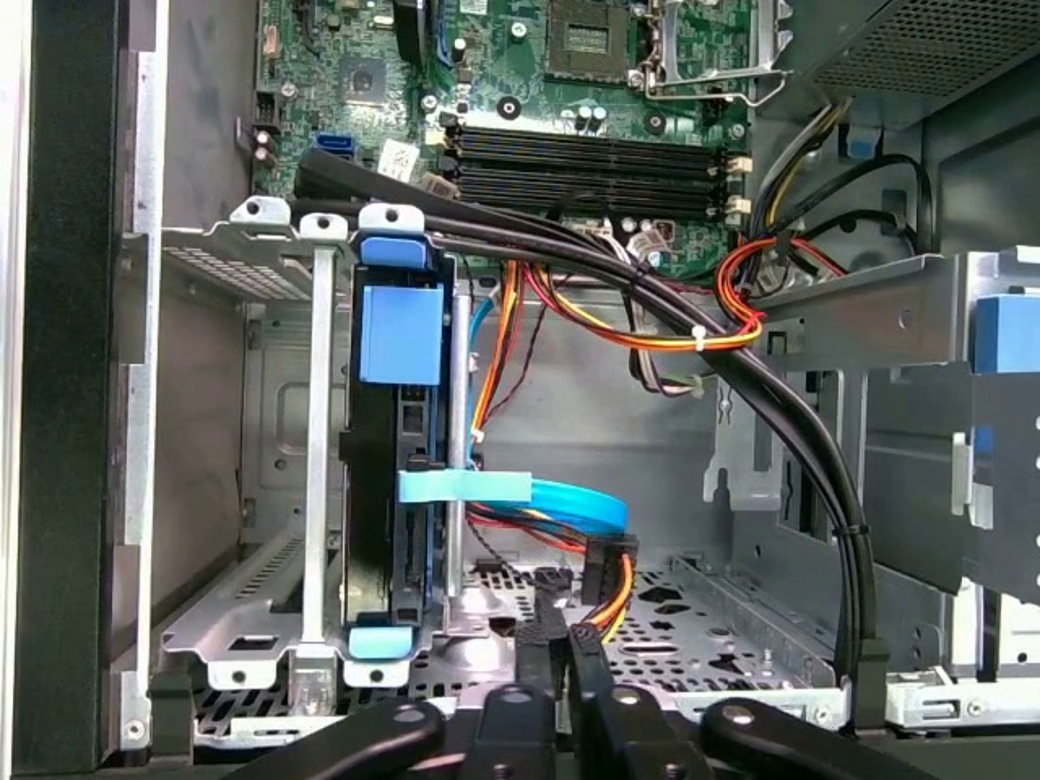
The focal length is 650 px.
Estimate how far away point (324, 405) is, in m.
0.175
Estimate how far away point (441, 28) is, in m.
0.298
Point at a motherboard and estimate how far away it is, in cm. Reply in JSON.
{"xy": [511, 104], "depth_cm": 31.6}
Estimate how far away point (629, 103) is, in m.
0.324
